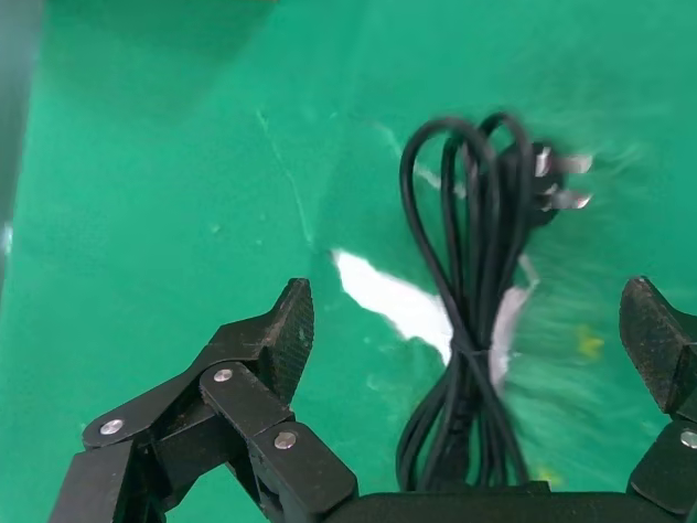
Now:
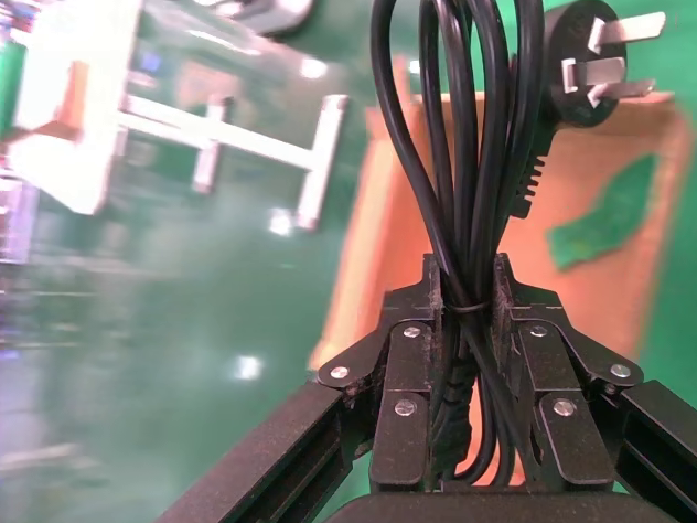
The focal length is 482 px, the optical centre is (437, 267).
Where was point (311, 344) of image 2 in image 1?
out of view
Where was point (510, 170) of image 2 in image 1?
moved
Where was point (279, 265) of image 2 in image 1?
out of view
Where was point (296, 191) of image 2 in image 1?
out of view
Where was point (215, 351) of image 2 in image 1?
out of view
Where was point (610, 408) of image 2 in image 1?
on the gripper
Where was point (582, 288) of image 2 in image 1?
out of view
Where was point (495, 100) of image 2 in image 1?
moved
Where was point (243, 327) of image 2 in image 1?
out of view
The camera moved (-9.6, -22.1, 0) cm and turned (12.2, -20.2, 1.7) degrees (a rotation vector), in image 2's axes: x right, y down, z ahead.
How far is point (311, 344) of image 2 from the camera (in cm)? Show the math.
Same point in image 1: out of view, so can't triangulate
Depth ≈ 46.4 cm
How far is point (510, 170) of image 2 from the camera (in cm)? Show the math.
Same point in image 1: it moved, so can't triangulate
Depth ≈ 13.9 cm
